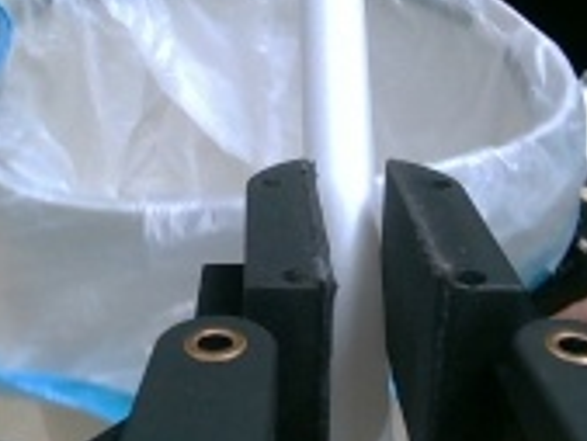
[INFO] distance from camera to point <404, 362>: 9.2 cm
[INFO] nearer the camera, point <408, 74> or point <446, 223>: point <446, 223>
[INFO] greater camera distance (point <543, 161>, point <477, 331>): point <543, 161>
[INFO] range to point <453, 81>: 31.3 cm
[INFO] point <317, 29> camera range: 13.8 cm
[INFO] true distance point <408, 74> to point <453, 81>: 2.6 cm
